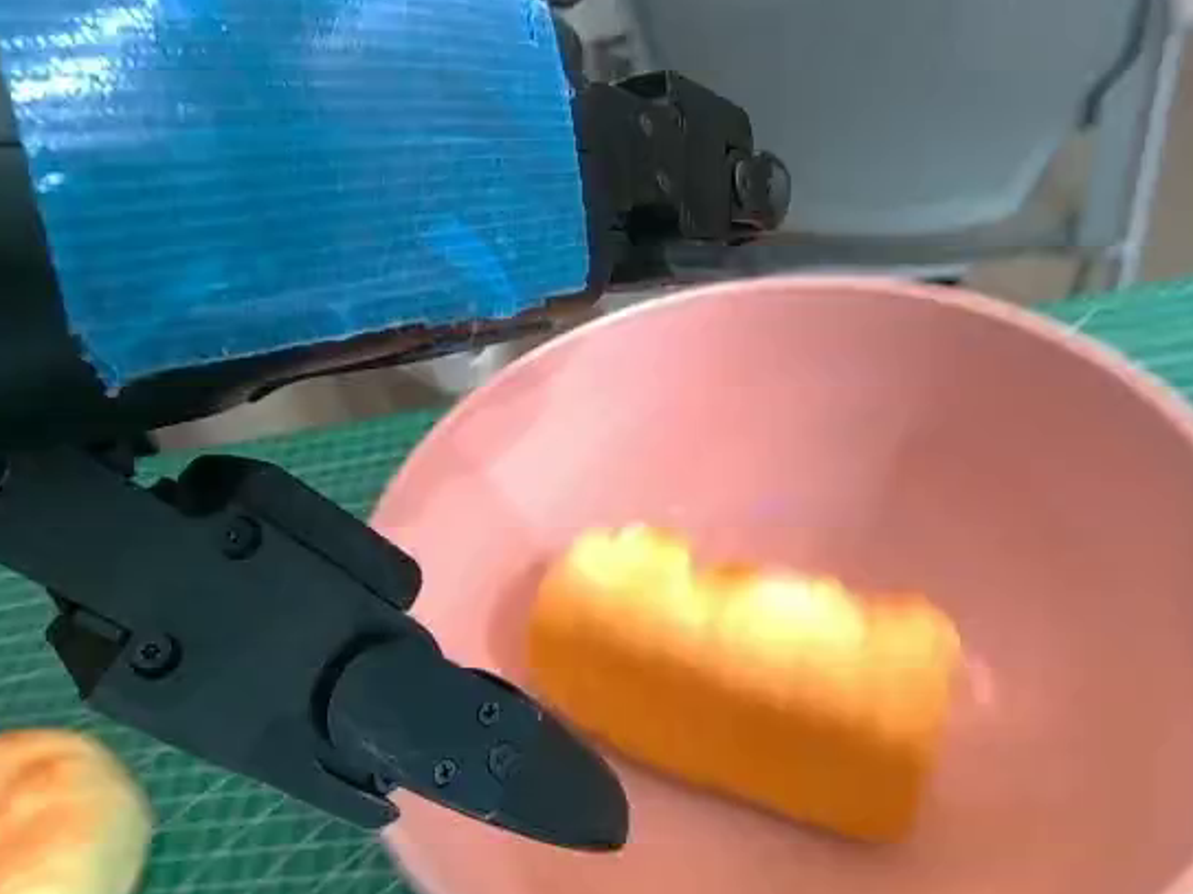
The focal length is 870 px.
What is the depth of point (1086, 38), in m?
0.747
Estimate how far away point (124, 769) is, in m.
0.274
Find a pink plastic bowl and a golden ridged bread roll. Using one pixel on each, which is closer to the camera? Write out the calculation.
Pink plastic bowl: at (877, 433), depth ≈ 25.8 cm
Golden ridged bread roll: at (785, 693), depth ≈ 21.3 cm
Compare the depths: 21.3 < 25.8
Closer: golden ridged bread roll
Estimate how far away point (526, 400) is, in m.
0.253
